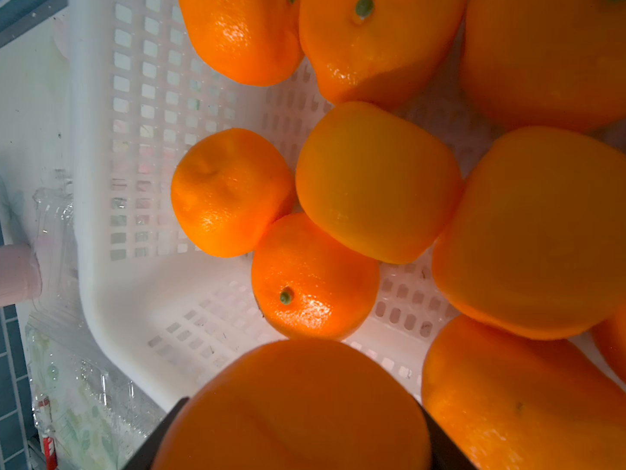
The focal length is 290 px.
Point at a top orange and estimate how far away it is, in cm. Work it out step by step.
Position in the image: (377, 22)
Edges: (301, 41), (451, 41)
Apparent size = 451 - 301 = 150 px
Real size ~ 6.4 cm
Distance from the camera = focal length * real size / apparent size = 290 * 6.4 / 150 = 12.4 cm
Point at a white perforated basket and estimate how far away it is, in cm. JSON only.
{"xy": [173, 315], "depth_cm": 20.0}
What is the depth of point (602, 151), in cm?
9.2
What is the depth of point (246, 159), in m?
0.16
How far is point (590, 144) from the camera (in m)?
0.09
